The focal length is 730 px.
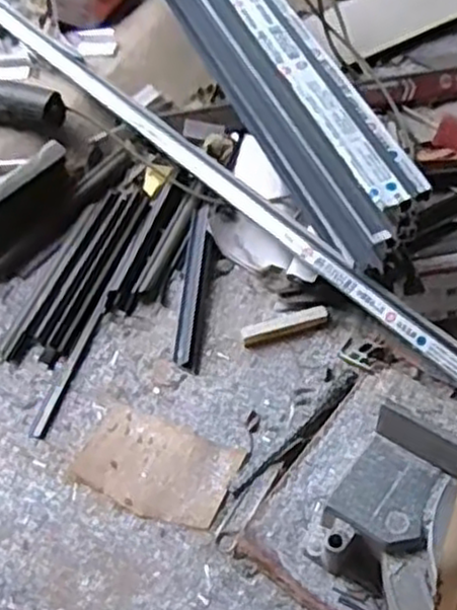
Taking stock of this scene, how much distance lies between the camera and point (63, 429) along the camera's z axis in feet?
3.302

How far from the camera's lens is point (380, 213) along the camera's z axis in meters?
0.853

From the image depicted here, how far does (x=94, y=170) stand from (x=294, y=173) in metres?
0.349

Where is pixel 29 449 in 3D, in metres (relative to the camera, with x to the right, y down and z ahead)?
(-0.260, 0.196, 0.990)

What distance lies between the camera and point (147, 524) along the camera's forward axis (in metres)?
0.901

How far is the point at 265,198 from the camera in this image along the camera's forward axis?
3.903 feet

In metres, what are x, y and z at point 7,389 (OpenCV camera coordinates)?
(-0.302, 0.123, 1.051)

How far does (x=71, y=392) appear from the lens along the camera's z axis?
1039mm

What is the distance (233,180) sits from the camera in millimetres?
1225

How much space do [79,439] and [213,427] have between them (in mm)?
180

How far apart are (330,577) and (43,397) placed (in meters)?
0.475

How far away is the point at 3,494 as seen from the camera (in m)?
0.954

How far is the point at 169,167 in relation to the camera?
49.27 inches

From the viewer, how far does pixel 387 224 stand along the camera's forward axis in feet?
2.834

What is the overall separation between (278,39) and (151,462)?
0.582m

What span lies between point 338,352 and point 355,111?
0.313 meters

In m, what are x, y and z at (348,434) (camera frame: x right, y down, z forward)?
(0.154, 0.167, 0.915)

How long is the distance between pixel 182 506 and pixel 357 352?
319mm
